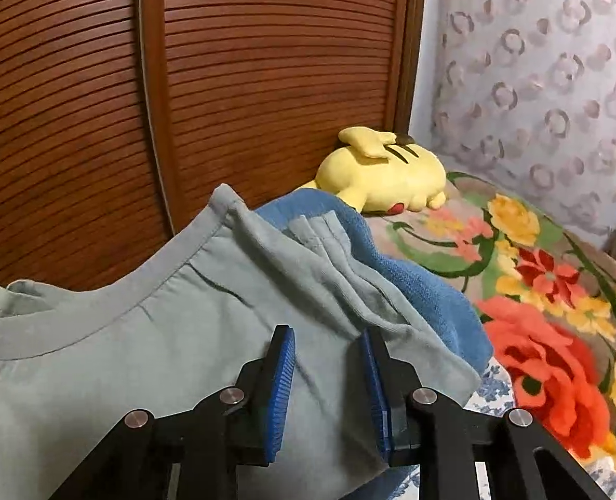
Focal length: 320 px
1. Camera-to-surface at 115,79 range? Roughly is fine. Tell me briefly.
471 mm from the camera.
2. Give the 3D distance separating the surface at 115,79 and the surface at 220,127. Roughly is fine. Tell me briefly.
Around 252 mm, point to point.
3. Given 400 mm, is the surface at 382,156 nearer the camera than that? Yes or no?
No.
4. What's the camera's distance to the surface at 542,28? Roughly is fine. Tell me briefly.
It's roughly 977 mm from the lens.
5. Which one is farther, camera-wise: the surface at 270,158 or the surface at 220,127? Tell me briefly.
the surface at 270,158
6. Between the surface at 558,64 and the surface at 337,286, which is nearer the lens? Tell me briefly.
The surface at 337,286 is in front.
